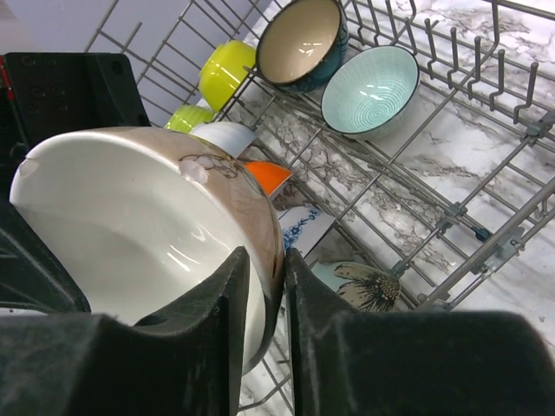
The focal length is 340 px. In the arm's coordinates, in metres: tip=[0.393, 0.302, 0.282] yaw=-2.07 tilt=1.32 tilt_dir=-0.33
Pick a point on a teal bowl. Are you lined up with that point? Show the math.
Teal bowl: pixel (368, 95)
Spot straight below the gripper: (379, 297)
Gap right in the image ≈ -0.002 m
Gap up in the image ≈ 0.248 m
Image right, in the arm's axes = (cos(yaw), sin(yaw)) = (cos(-2.07), sin(-2.07)) = (-0.479, -0.878)
Image up, in the arm's axes = (-sin(yaw), cos(yaw)) = (0.878, -0.479)
Move = gap right × image right + gap up × image up = -0.002 × (-0.479, -0.878) + 0.248 × (0.878, -0.479) = (0.219, -0.117) m
New position = tip + move = (0.393, 0.302) + (0.219, -0.117) = (0.612, 0.185) m
Length of the move = √(0.219² + (-0.117)²) = 0.248 m
Lined up (within 0.02 m)? 0.248 ≥ 0.02, so no
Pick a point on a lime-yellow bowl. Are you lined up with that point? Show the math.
Lime-yellow bowl: pixel (224, 73)
Spot straight below the gripper: (379, 297)
Gap right in the image ≈ -0.179 m
Gap up in the image ≈ 0.325 m
Image right, in the arm's axes = (cos(yaw), sin(yaw)) = (cos(-2.07), sin(-2.07)) = (-0.479, -0.878)
Image up, in the arm's axes = (-sin(yaw), cos(yaw)) = (0.878, -0.479)
Move = gap right × image right + gap up × image up = -0.179 × (-0.479, -0.878) + 0.325 × (0.878, -0.479) = (0.371, 0.001) m
New position = tip + move = (0.393, 0.302) + (0.371, 0.001) = (0.764, 0.303) m
Length of the move = √(0.371² + 0.001²) = 0.371 m
Lined up (within 0.02 m)? 0.371 ≥ 0.02, so no
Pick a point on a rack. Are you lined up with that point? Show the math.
Rack: pixel (477, 77)
Spot straight below the gripper: (379, 297)
Gap right in the image ≈ 0.112 m
Gap up in the image ≈ 0.244 m
Image right, in the arm's axes = (cos(yaw), sin(yaw)) = (cos(-2.07), sin(-2.07)) = (-0.479, -0.878)
Image up, in the arm's axes = (-sin(yaw), cos(yaw)) = (0.878, -0.479)
Move = gap right × image right + gap up × image up = 0.112 × (-0.479, -0.878) + 0.244 × (0.878, -0.479) = (0.161, -0.215) m
New position = tip + move = (0.393, 0.302) + (0.161, -0.215) = (0.554, 0.087) m
Length of the move = √(0.161² + (-0.215)²) = 0.269 m
Lined up (within 0.02 m)? 0.269 ≥ 0.02, so no
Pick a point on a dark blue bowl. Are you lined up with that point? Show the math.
Dark blue bowl: pixel (297, 62)
Spot straight below the gripper: (379, 297)
Gap right in the image ≈ -0.075 m
Gap up in the image ≈ 0.307 m
Image right, in the arm's axes = (cos(yaw), sin(yaw)) = (cos(-2.07), sin(-2.07)) = (-0.479, -0.878)
Image up, in the arm's axes = (-sin(yaw), cos(yaw)) = (0.878, -0.479)
Move = gap right × image right + gap up × image up = -0.075 × (-0.479, -0.878) + 0.307 × (0.878, -0.479) = (0.305, -0.081) m
New position = tip + move = (0.393, 0.302) + (0.305, -0.081) = (0.698, 0.221) m
Length of the move = √(0.305² + (-0.081)²) = 0.316 m
Lined up (within 0.02 m)? 0.316 ≥ 0.02, so no
